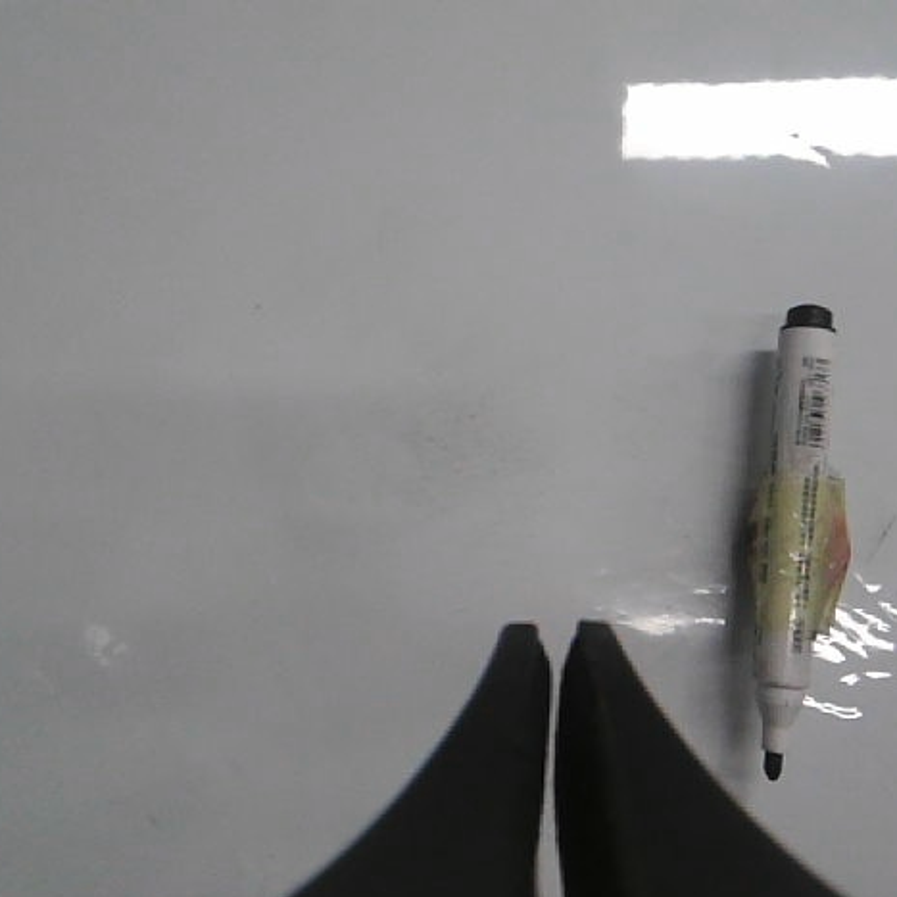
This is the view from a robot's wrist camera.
(1) How far does the white marker sit from the gripper fingertips? Answer in a sentence.
Solution: That's about 14.9cm.
